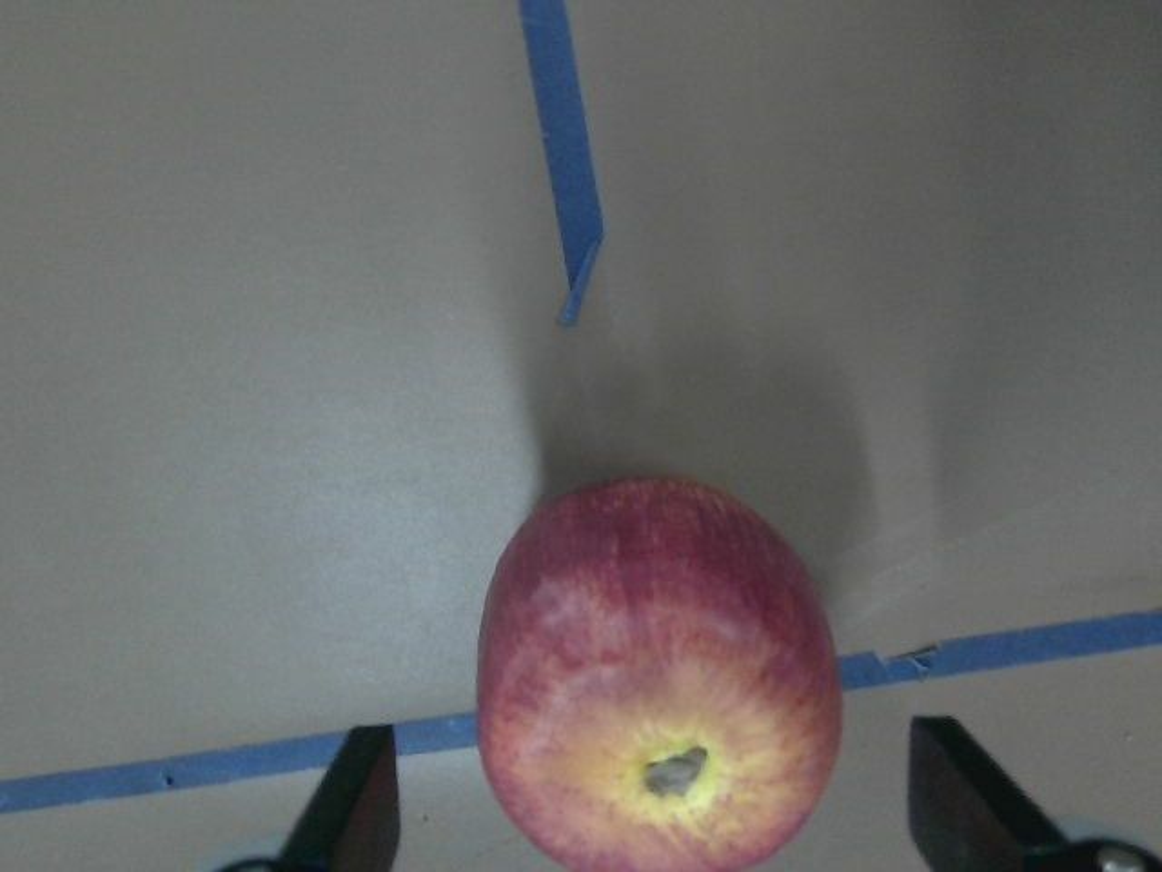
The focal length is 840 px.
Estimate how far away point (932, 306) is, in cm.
19.0
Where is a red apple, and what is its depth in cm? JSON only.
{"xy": [659, 676], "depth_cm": 14.5}
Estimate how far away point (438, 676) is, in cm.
21.8
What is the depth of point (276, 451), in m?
0.21
